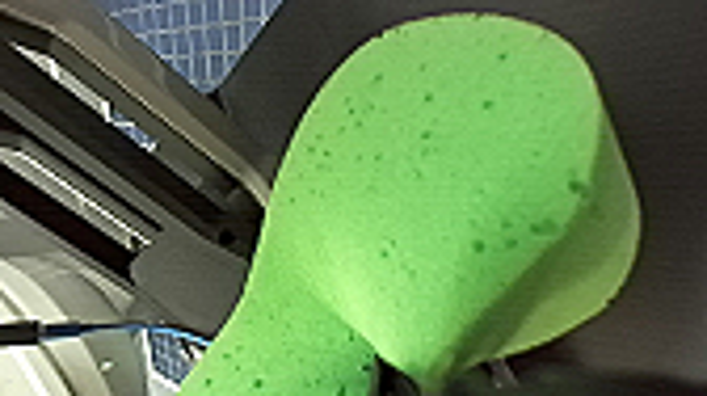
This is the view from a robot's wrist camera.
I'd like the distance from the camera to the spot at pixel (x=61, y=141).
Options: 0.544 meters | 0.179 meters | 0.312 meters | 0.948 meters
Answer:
0.179 meters
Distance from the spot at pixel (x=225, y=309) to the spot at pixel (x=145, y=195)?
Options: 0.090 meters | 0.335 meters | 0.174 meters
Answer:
0.090 meters
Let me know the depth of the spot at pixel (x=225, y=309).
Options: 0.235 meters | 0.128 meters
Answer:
0.235 meters
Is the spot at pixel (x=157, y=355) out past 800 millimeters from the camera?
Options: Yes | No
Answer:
Yes
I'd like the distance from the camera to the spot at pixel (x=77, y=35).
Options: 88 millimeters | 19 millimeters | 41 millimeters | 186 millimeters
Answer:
186 millimeters
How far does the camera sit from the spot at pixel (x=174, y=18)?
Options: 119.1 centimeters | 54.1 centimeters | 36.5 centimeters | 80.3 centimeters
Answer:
80.3 centimeters
